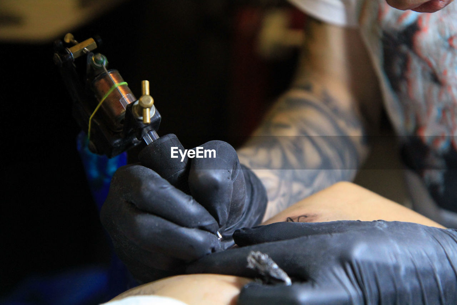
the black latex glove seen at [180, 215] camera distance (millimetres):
351
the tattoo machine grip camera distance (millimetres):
371
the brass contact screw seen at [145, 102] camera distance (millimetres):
353
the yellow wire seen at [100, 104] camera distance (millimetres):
402
